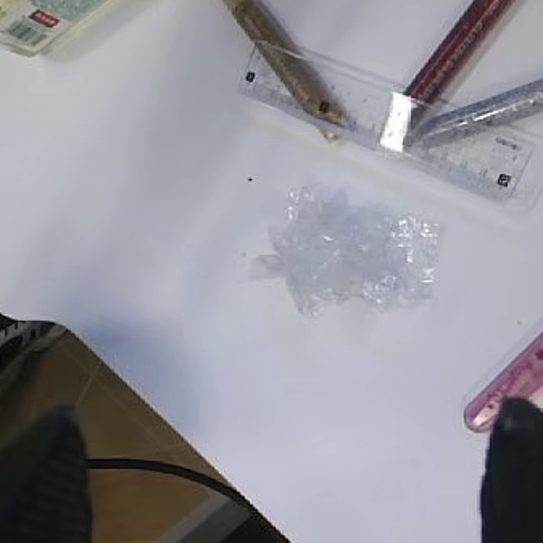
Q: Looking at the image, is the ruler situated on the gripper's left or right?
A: right
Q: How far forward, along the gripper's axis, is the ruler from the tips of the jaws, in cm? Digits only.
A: 23.5
